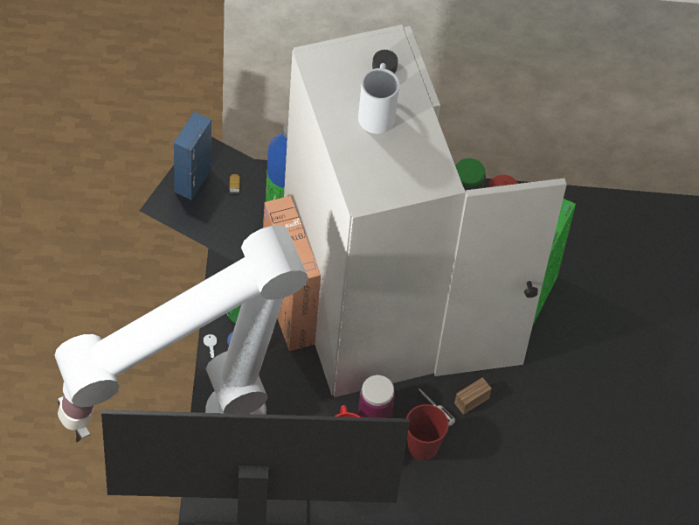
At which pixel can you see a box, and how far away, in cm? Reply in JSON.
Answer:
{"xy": [192, 156], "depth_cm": 506.6}

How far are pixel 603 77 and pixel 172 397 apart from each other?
1.402 meters

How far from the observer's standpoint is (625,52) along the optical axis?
523.9 cm

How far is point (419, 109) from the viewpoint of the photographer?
14.812ft

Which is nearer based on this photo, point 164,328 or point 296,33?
point 164,328

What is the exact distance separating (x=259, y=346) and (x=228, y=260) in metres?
0.520

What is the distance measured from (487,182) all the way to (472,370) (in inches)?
18.18

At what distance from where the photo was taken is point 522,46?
5.246 meters

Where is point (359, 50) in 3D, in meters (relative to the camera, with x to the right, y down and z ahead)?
(0.019, -0.394, 4.575)

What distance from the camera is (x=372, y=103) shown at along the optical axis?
4.404 meters

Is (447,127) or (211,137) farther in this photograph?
(447,127)

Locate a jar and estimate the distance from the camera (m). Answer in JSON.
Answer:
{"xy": [377, 397], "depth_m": 4.866}

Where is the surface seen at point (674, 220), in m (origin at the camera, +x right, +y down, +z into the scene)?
(0.691, -0.088, 5.243)

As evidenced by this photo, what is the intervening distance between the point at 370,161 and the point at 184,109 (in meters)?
2.054

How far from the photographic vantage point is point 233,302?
4.465m

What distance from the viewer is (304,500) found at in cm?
471.9

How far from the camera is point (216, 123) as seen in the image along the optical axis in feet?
21.074

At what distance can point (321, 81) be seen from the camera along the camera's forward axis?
4.535 m
